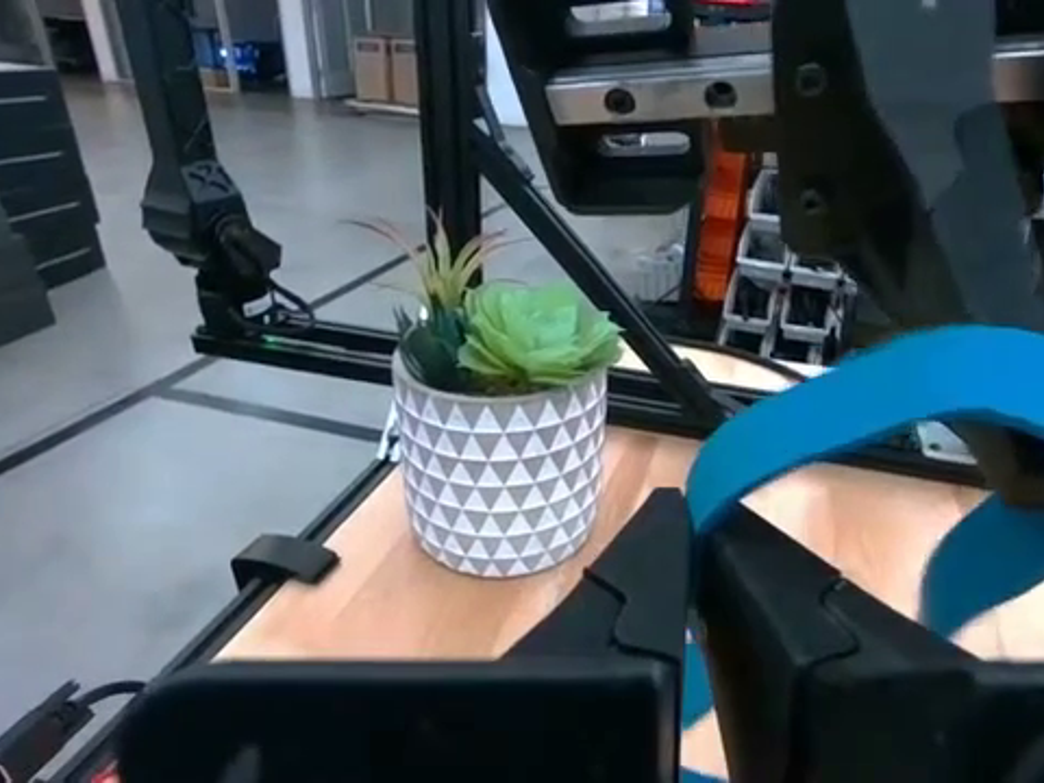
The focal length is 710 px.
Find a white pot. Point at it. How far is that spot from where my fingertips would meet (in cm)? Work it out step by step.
Where the fingertips would meet: pixel (684, 515), depth: about 10.9 cm
White pot: pixel (499, 453), depth: about 38.8 cm
Forward = object depth - fingertip depth = 38.8 - 10.9 = 27.9 cm
Right of the fingertips: about -7.5 cm
Down from the fingertips: about 1.3 cm
Straight-line distance = sqrt(forward^2 + right^2 + down^2) = sqrt(27.9^2 + (-7.5)^2 + 1.3^2) = 28.9 cm
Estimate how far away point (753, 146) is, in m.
0.147
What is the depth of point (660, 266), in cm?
288.7
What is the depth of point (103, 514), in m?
1.733
